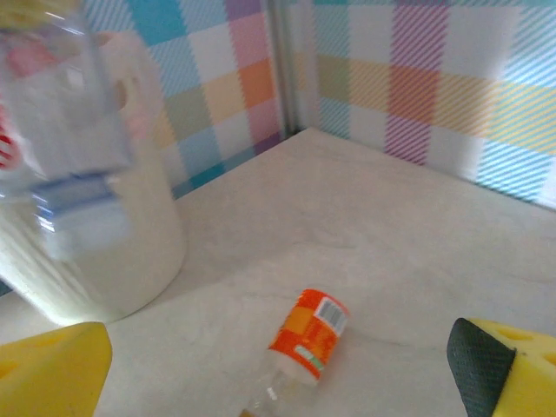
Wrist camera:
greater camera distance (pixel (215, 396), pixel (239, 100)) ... pixel (239, 100)
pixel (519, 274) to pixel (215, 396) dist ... 38.2 cm
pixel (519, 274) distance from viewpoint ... 40.9 cm
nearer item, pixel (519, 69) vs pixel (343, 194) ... pixel (519, 69)
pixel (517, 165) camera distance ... 49.5 cm
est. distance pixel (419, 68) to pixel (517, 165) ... 20.7 cm
